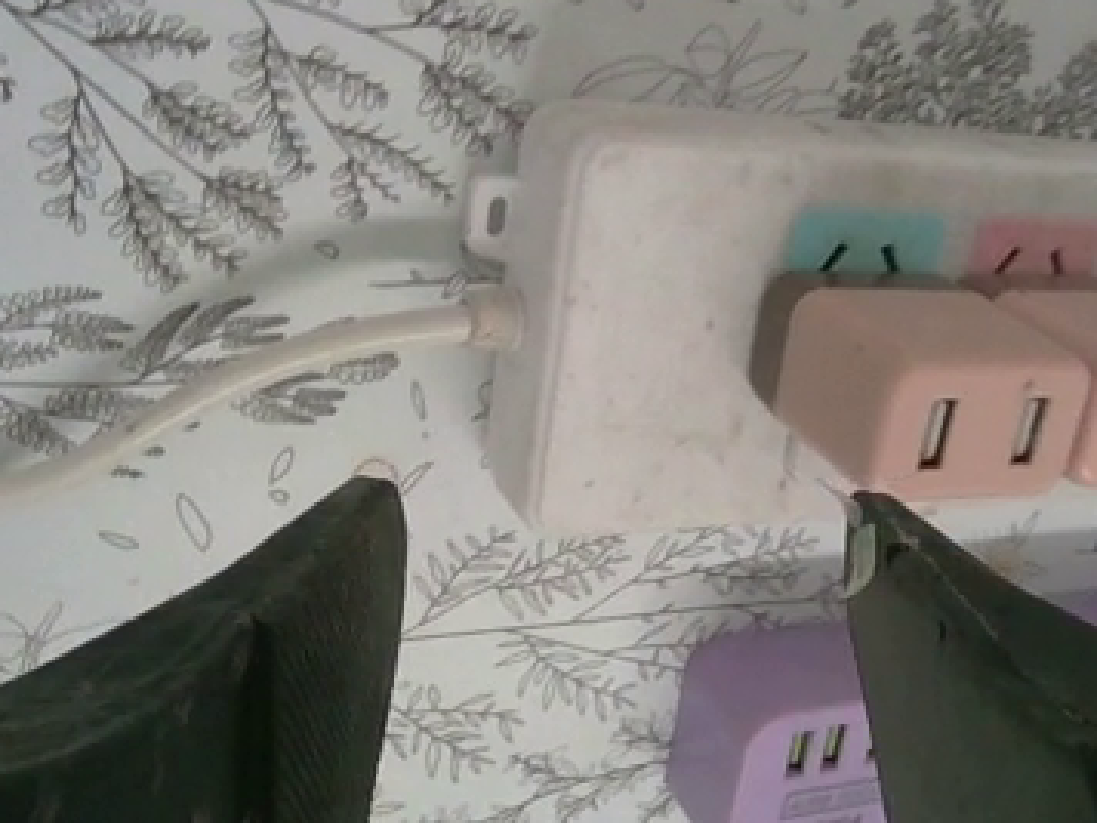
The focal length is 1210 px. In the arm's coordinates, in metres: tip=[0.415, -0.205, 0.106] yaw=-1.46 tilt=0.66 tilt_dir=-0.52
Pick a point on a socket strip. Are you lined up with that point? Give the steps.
Socket strip: at (602, 278)
Where the gripper would land if it went straight down: (439, 322)
Error right in the picture ≈ 0.024 m
Error up in the picture ≈ 0.010 m
Picture right, in the arm's axes = (cos(yaw), sin(yaw)) = (cos(-1.46), sin(-1.46)) = (0.111, -0.994)
Picture up, in the arm's axes = (-sin(yaw), cos(yaw)) = (0.994, 0.111)
Move = error right × picture right + error up × picture up = 0.024 × (0.111, -0.994) + 0.010 × (0.994, 0.111) = (0.013, -0.023) m
Goal = tip + move = (0.415, -0.205) + (0.013, -0.023) = (0.428, -0.228) m
Distance to move = √(0.013² + (-0.023)²) = 0.026 m
Lined up (within 0.02 m)? 0.026 ≥ 0.02, so no
